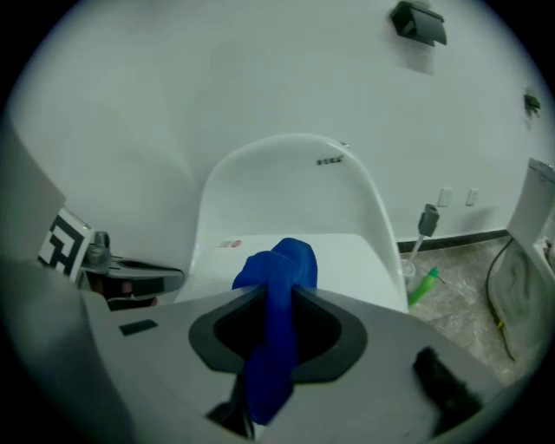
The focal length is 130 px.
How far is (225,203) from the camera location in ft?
0.954

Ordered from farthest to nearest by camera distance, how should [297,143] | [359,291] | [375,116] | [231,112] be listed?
[231,112]
[375,116]
[297,143]
[359,291]

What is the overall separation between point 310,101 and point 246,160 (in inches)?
13.53

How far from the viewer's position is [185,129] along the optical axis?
19.04 inches

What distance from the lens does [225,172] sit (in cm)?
27.1

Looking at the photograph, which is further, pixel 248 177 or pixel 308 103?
pixel 308 103

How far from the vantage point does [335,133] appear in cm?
39.2

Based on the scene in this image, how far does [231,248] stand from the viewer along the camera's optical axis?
24.9 centimetres

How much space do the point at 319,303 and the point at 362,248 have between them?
16.1 cm

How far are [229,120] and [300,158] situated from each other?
17.05 inches

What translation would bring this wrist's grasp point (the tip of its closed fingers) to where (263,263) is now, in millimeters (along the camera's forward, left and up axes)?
(8, 8, 15)

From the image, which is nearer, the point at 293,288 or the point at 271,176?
the point at 293,288

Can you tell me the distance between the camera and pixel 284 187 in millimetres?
260

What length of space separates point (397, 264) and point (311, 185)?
199 millimetres

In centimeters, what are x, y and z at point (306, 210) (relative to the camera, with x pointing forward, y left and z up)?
(26.1, -5.5, 2.2)

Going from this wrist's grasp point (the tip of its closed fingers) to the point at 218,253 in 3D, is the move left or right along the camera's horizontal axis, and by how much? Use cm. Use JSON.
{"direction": "left", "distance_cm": 11.8}

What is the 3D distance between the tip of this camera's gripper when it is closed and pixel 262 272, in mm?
11

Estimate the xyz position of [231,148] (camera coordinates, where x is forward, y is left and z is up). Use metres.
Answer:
(0.513, 0.212, 0.317)

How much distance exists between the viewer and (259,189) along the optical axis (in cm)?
27.3

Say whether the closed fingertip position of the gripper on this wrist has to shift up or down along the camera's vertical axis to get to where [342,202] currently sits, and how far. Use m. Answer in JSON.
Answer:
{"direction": "up", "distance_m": 0.088}

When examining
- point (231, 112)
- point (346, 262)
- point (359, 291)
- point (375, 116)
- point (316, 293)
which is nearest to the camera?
point (316, 293)

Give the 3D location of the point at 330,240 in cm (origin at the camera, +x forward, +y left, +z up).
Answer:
(21.4, -8.8, -3.4)

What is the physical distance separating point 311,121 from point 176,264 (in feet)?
2.813

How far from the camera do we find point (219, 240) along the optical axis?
0.290m

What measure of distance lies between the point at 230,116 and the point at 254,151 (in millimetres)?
366

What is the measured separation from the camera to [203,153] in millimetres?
552

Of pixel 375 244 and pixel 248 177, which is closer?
pixel 375 244
